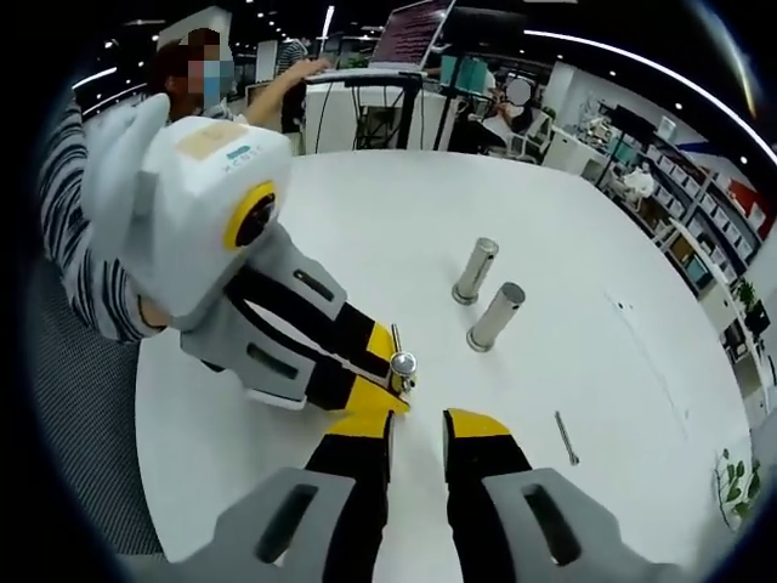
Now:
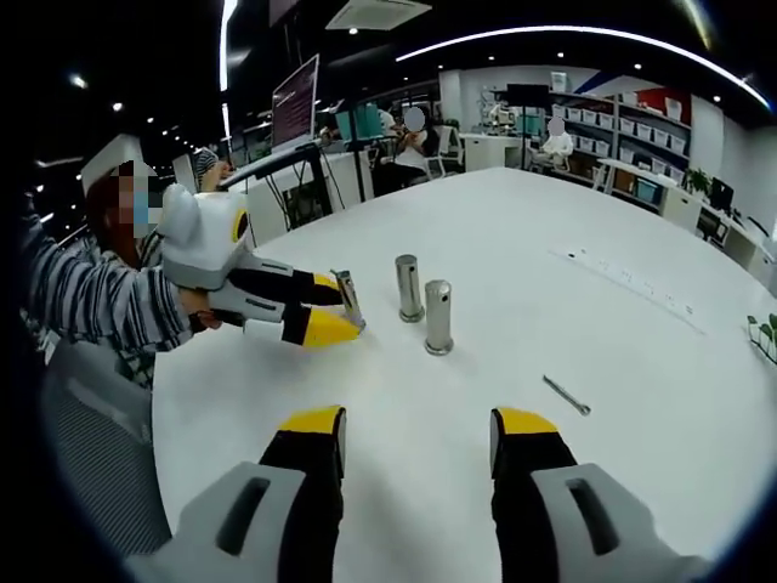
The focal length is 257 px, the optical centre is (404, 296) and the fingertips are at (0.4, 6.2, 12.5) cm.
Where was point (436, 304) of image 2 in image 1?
[502, 306]
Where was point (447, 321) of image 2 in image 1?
[503, 325]
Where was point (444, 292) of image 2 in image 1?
[519, 301]
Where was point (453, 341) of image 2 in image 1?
[494, 342]
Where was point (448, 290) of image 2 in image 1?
[522, 300]
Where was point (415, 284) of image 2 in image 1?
[484, 271]
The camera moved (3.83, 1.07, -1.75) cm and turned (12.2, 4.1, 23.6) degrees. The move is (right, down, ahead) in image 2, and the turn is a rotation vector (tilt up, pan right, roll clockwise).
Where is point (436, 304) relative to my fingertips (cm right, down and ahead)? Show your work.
In image 1: (502, 306)
Lens distortion: too large to triangulate
Estimated depth ~ 18.9 cm
Right of the camera = (x - centre x) * depth / focal length = (436 - 404) * 18.9 / 257 = 2.4 cm
Down from the camera = (y - centre y) * depth / focal length = (304 - 296) * 18.9 / 257 = 0.6 cm
Offset = (right, down, depth) - fingertips = (2.4, 0.6, 18.9) - (0.4, 6.2, 12.5) = (2.0, -5.6, 6.4) cm
Between the fingers? no
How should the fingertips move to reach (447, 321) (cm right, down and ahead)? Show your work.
In image 1: (503, 325)
Lens distortion: too large to triangulate
Estimated depth ~ 20.0 cm
Right of the camera = (x - centre x) * depth / focal length = (447 - 404) * 20.0 / 257 = 3.3 cm
Down from the camera = (y - centre y) * depth / focal length = (321 - 296) * 20.0 / 257 = 1.9 cm
Offset = (right, down, depth) - fingertips = (3.3, 1.9, 20.0) - (0.4, 6.2, 12.5) = (2.9, -4.3, 7.5) cm
Between the fingers? no
